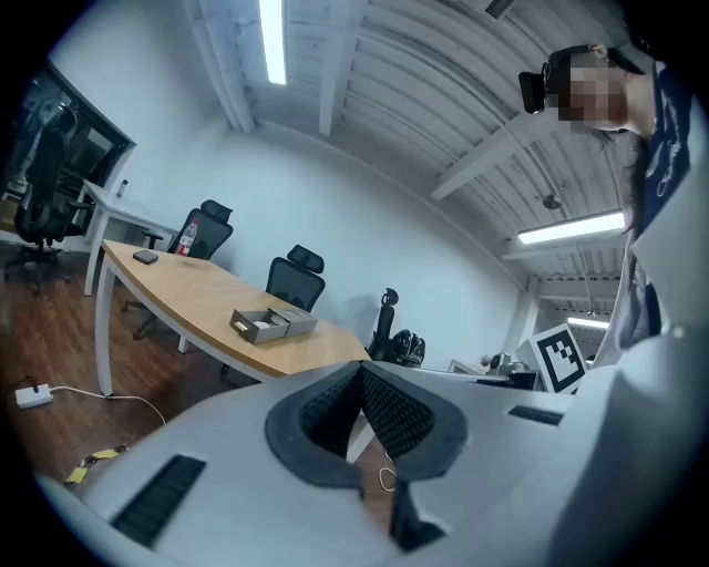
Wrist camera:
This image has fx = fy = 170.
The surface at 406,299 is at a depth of 2.17 metres.
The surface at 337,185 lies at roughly 1.98 metres from the camera.
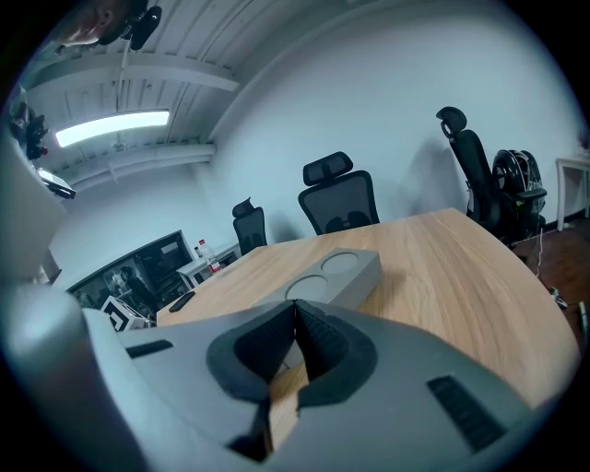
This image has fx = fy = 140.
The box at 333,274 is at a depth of 0.24 metres.
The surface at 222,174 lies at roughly 2.17 metres from the camera.
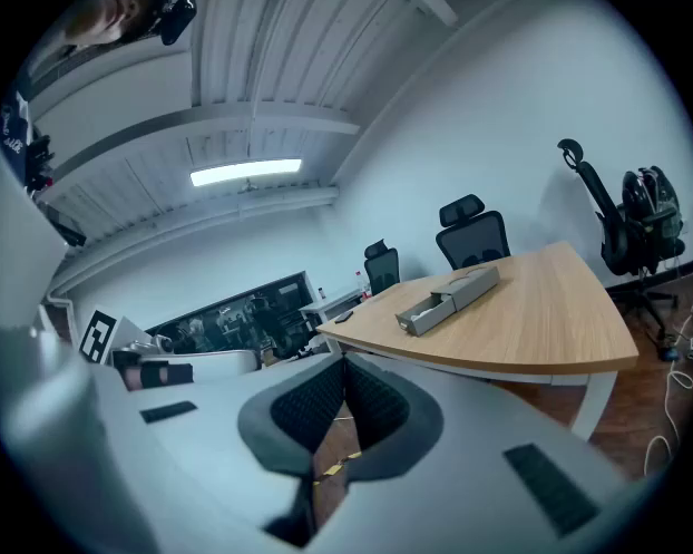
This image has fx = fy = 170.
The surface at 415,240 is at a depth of 2.01 metres.
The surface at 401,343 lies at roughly 0.46 metres from the camera.
